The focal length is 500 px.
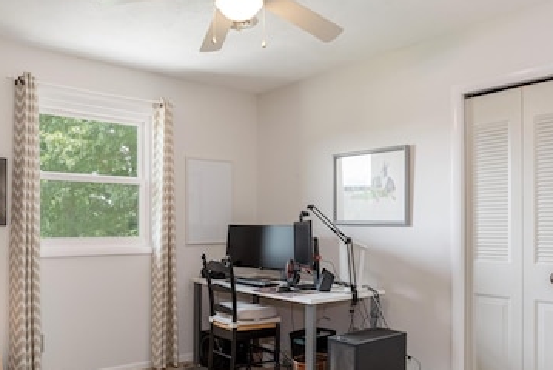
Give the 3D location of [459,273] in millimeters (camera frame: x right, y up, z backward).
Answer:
(1180, -577, -3252)

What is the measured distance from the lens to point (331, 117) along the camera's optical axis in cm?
419

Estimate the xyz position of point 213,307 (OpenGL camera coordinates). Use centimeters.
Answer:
(-49, -94, -380)

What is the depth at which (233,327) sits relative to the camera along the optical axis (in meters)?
3.56

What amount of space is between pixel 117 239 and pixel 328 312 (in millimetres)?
1814

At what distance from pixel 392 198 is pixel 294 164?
1.11 meters

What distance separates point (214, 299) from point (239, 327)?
2.70ft

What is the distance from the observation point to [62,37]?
11.2 ft

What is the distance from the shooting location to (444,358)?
331cm

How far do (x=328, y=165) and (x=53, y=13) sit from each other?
2281mm

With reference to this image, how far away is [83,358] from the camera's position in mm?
3711

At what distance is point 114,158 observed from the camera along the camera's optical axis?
13.5 ft

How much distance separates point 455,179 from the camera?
10.8 feet

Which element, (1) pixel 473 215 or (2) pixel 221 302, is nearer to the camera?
(1) pixel 473 215

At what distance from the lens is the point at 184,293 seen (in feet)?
14.1

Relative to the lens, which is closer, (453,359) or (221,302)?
(453,359)

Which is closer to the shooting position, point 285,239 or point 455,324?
point 455,324

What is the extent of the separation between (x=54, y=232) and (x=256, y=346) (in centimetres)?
180

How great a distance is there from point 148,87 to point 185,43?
2.75 feet

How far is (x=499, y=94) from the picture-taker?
10.5 ft

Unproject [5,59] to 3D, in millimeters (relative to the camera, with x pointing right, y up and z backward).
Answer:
(-1873, 860, -3481)
